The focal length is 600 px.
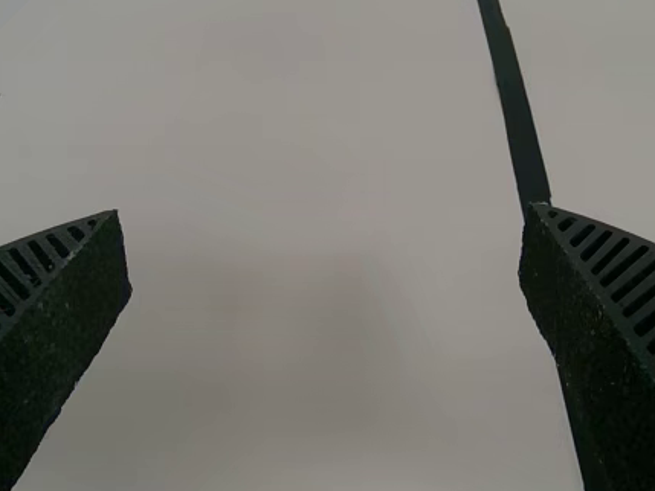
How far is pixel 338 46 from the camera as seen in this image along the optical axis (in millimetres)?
450

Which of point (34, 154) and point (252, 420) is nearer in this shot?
point (252, 420)

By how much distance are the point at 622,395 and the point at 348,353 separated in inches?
8.83

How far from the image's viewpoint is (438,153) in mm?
379

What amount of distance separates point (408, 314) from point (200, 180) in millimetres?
155

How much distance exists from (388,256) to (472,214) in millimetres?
59

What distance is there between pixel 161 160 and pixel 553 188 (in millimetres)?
246

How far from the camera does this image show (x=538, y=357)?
0.29 m

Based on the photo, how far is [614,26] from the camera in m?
0.45

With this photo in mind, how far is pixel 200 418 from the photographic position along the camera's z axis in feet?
0.93

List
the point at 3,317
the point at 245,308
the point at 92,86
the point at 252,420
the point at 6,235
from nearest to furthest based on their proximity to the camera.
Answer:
the point at 3,317, the point at 252,420, the point at 245,308, the point at 6,235, the point at 92,86

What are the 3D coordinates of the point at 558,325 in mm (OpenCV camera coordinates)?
(40, 14, 103)

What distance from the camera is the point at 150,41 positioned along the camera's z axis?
1.517ft

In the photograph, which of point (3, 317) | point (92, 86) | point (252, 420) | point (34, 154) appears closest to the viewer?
point (3, 317)

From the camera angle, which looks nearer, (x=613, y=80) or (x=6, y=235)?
(x=6, y=235)

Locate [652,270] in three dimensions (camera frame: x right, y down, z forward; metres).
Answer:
(0.049, 0.004, 0.088)

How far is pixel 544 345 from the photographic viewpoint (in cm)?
29.7

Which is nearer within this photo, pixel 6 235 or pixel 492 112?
pixel 6 235

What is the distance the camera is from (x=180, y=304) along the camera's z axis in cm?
32.2

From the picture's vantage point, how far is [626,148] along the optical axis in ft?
1.23

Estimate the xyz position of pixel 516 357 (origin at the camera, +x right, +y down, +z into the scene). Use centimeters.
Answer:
(9.4, 5.6, 29.4)

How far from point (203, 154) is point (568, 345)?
1.055 ft

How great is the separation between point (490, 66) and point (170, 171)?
23.9 cm
